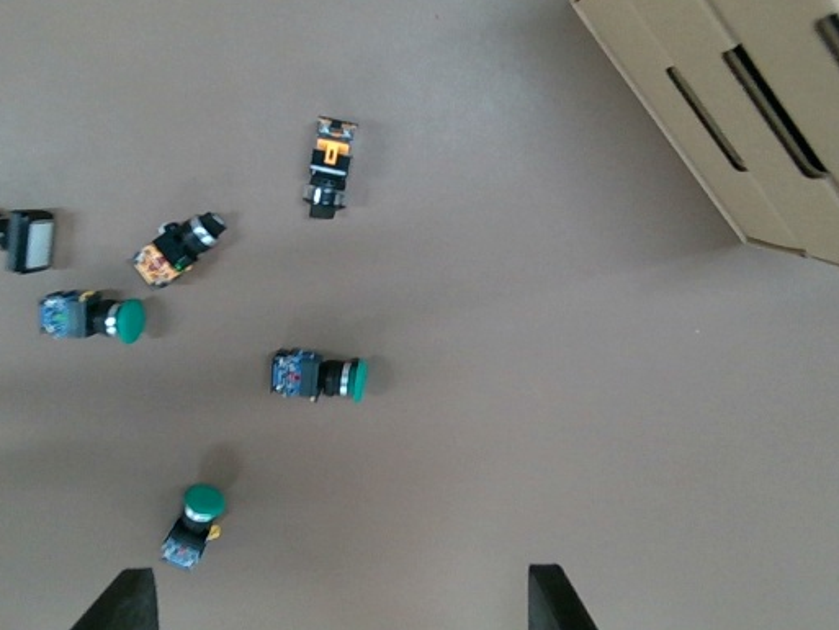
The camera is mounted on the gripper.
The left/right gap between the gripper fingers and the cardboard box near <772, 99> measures 22.0 cm right.
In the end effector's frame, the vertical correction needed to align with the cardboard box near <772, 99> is 17.1 cm up.
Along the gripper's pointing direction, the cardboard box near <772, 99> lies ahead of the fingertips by 19.1 cm.
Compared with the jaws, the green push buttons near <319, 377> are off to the left.
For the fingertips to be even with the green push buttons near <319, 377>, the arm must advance 37.8 cm.
